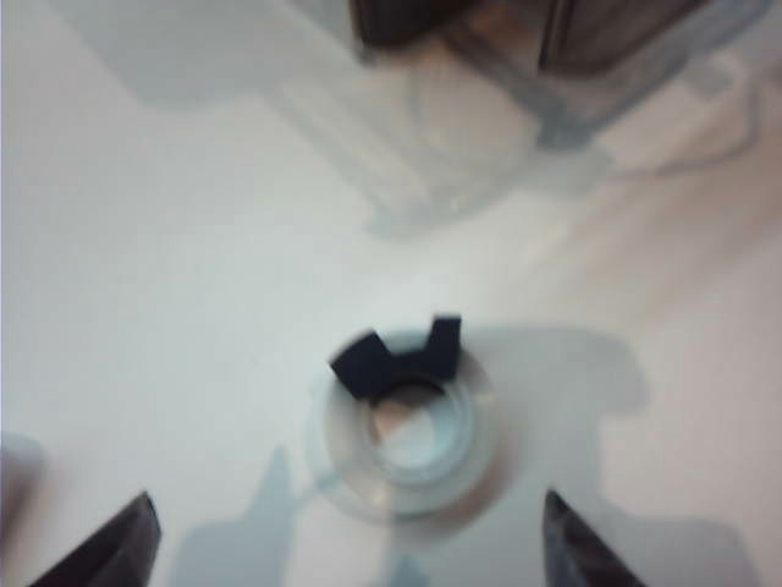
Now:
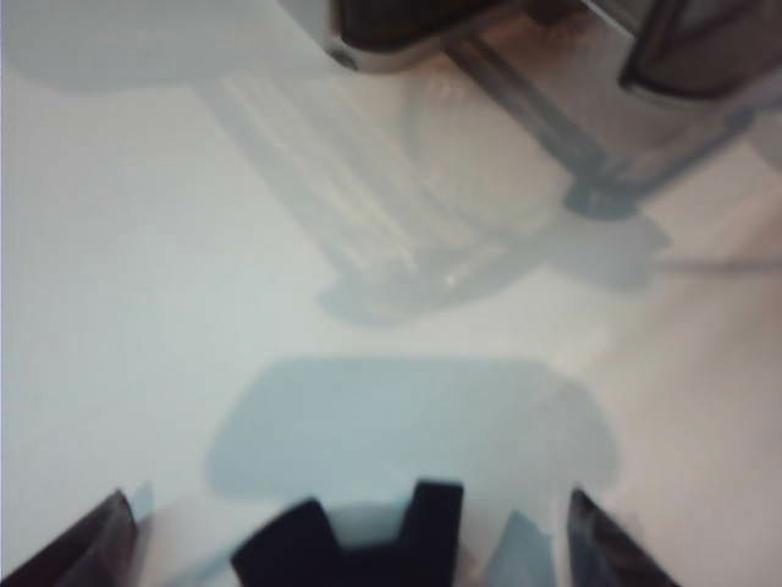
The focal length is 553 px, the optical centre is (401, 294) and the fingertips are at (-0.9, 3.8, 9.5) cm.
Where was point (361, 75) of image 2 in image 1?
[379, 68]
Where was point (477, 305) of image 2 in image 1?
[472, 218]
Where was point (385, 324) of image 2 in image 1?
[409, 237]
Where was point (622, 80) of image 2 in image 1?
[540, 64]
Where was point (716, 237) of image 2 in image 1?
[654, 152]
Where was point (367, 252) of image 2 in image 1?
[392, 192]
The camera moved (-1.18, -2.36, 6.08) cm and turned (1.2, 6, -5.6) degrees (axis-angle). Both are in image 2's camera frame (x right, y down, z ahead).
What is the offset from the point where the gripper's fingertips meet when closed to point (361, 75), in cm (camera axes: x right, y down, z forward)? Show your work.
In image 1: (379, 68)
Lens distortion: small
Without the rotation = (379, 68) rotated by (-1.2, -6, 5.6) degrees = (343, 76)
Disparity in x = 343 - 361 = -18 px
Pixels from centre = 343 - 401 = -58 px
Depth = (focal length * move right - pixels from centre * move ahead) / disparity = (553 * (-1.18) - (-58) * 6.08) / (-18) = (-652.54 - (-352.64)) / (-18) = -299.9 / (-18) = 16.7 cm
Right of the camera = (x - centre x) * depth / focal length = (361 - 401) * 16.7 / 553 = -1.2 cm
Down from the camera = (y - centre y) * depth / focal length = (75 - 294) * 16.7 / 553 = -6.6 cm
Offset = (right, down, depth) - fingertips = (-1.2, -6.6, 16.7) - (-0.9, 3.8, 9.5) = (-0.3, -10.4, 7.2) cm
Between the fingers? no
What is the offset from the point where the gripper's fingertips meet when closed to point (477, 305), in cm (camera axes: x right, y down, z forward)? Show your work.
In image 1: (472, 218)
Lens distortion: small
Without the rotation = (472, 218) rotated by (-1.2, -6, 5.6) degrees = (420, 235)
Disparity in y = 235 - 305 = -70 px
Pixels from centre = 235 - 294 = -59 px
Depth = (focal length * move down - pixels from centre * move ahead) / disparity = (553 * (-2.36) - (-59) * 6.08) / (-70) = (-1305.08 - (-358.72)) / (-70) = -946.36 / (-70) = 13.5 cm
Right of the camera = (x - centre x) * depth / focal length = (477 - 401) * 13.5 / 553 = 1.9 cm
Down from the camera = (y - centre y) * depth / focal length = (305 - 294) * 13.5 / 553 = 0.3 cm
Offset = (right, down, depth) - fingertips = (1.9, 0.3, 13.5) - (-0.9, 3.8, 9.5) = (2.8, -3.5, 4.0) cm
Between the fingers? no
